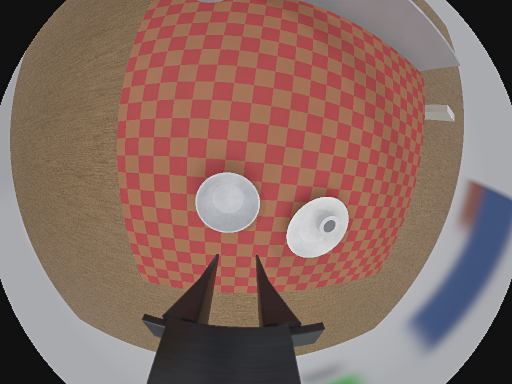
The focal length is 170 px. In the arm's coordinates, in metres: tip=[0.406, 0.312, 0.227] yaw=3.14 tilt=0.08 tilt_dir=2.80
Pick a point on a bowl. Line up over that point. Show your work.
Bowl: pixel (227, 202)
Going straight down, the gripper lands at: (235, 197)
Offset right in the picture ~ -0.016 m
Offset up in the picture ~ -0.010 m
Picture right, in the arm's axes = (cos(yaw), sin(yaw)) = (cos(3.14), sin(3.14)) = (-1.000, 0.002)
Picture up, in the arm's axes = (-sin(yaw), cos(yaw)) = (-0.002, -1.000)
Move = offset right * picture right + offset up * picture up = -0.016 * (-1.000, 0.002) + (-0.010) * (-0.002, -1.000) = (0.016, 0.010) m
Target = tip + move = (0.406, 0.312) + (0.016, 0.010) = (0.422, 0.322) m
Distance to move = sqrt(0.016**2 + 0.010**2) = 0.019 m
Lined up before the move (within 0.02 m)? 0.019 < 0.02, so yes
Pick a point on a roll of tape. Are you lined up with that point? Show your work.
Roll of tape: pixel (331, 227)
Going straight down, the gripper lands at: (235, 197)
Offset right in the picture ~ 0.214 m
Offset up in the picture ~ -0.074 m
Picture right, in the arm's axes = (cos(yaw), sin(yaw)) = (cos(3.14), sin(3.14)) = (-1.000, 0.002)
Picture up, in the arm's axes = (-sin(yaw), cos(yaw)) = (-0.002, -1.000)
Move = offset right * picture right + offset up * picture up = 0.214 * (-1.000, 0.002) + (-0.074) * (-0.002, -1.000) = (-0.214, 0.074) m
Target = tip + move = (0.406, 0.312) + (-0.214, 0.074) = (0.192, 0.386) m
Distance to move = sqrt((-0.214)**2 + 0.074**2) = 0.226 m
Lined up (within 0.02 m)? 0.226 >= 0.02, so no
